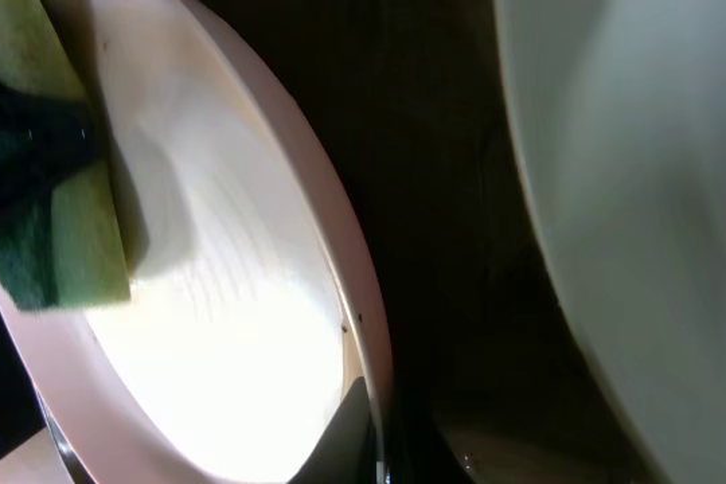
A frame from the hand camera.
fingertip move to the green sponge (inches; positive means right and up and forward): [-3.8, 0.6, 1.6]
